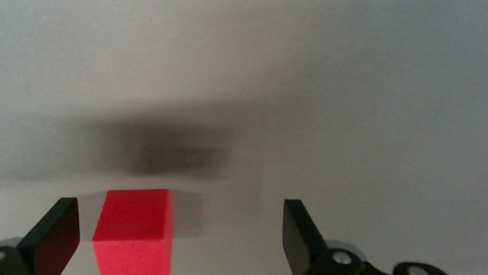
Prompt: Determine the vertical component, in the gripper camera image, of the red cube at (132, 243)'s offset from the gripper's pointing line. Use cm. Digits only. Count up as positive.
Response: -0.6

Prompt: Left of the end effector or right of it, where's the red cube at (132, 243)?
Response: left

